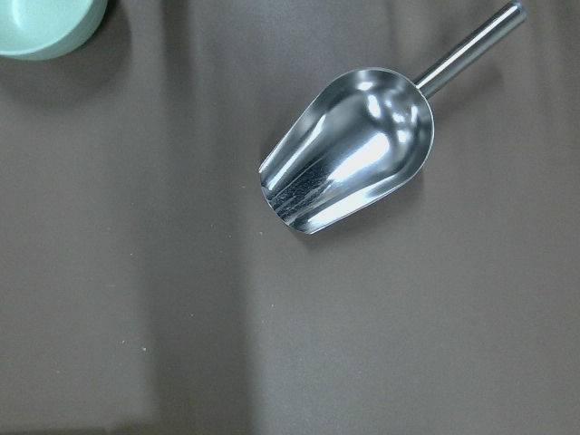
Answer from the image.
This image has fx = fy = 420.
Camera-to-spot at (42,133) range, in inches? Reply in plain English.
14.6 in or so.
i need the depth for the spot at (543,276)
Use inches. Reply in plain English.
I'd say 14.1 in.
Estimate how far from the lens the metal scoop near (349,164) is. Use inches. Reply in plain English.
Somewhere near 13.4 in.
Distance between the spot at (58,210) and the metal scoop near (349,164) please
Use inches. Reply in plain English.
Around 10.1 in, point to point.
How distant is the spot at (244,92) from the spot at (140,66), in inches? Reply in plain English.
I get 3.7 in.
